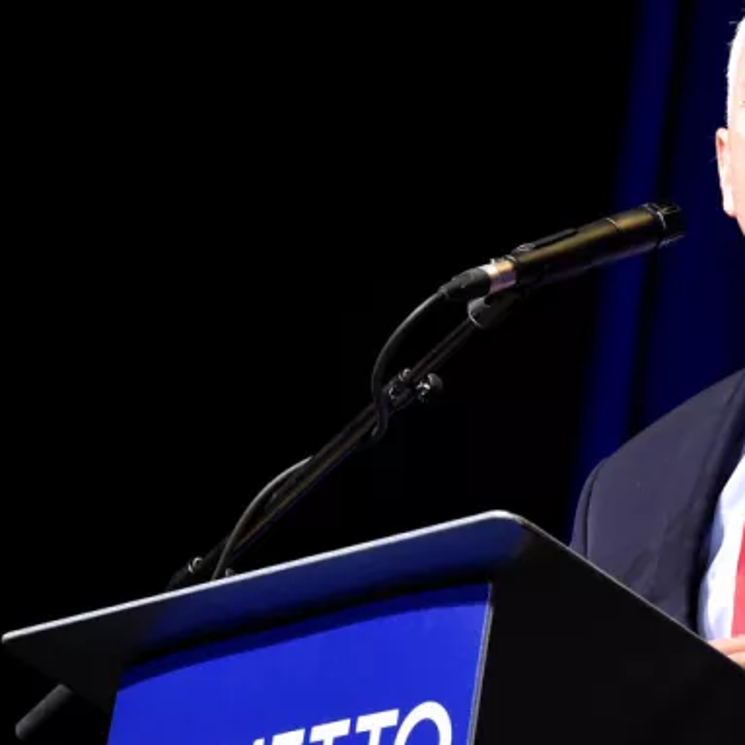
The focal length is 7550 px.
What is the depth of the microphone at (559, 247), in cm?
538.1
